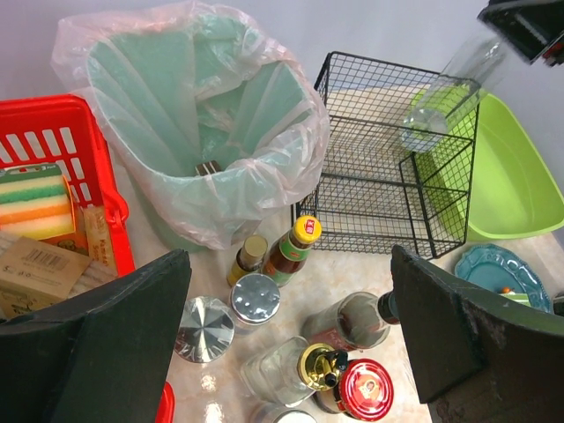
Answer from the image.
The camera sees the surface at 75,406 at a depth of 7.3 cm.
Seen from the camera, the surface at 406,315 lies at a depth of 12.7 cm.
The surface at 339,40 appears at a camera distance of 69.4 cm.
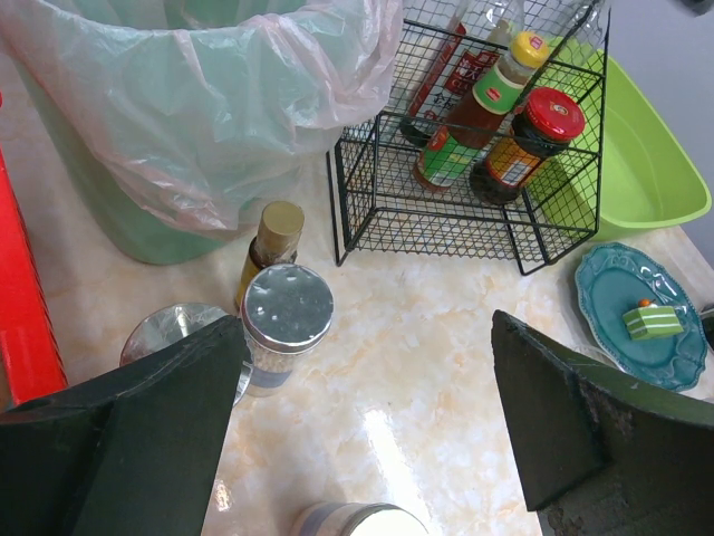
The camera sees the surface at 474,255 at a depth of 53.6 cm.
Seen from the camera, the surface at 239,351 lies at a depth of 14.4 cm.
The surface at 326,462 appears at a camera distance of 37.9 cm.
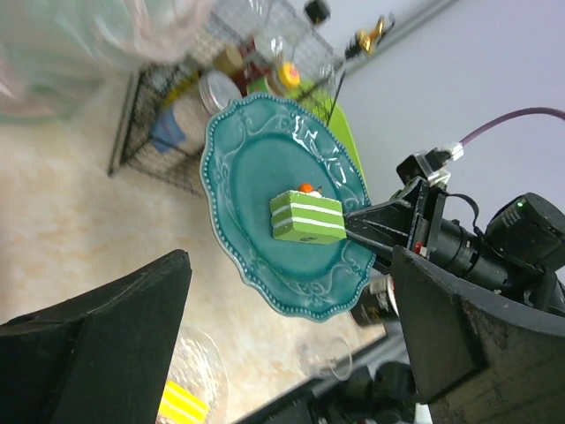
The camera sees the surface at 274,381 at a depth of 53.3 cm.
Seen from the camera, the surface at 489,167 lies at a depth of 75.0 cm.
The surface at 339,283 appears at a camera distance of 31.0 cm.
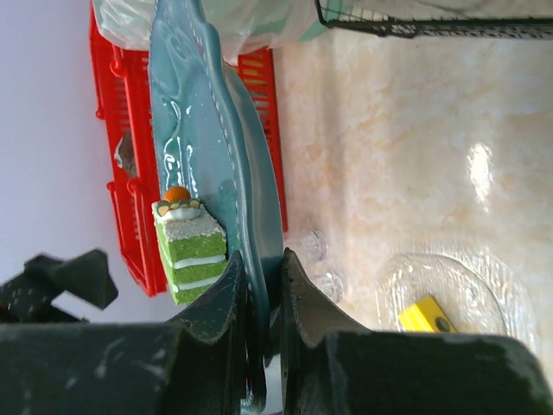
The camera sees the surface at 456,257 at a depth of 32.5 cm.
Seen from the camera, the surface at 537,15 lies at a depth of 16.3 cm.
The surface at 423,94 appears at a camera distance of 32.9 cm.
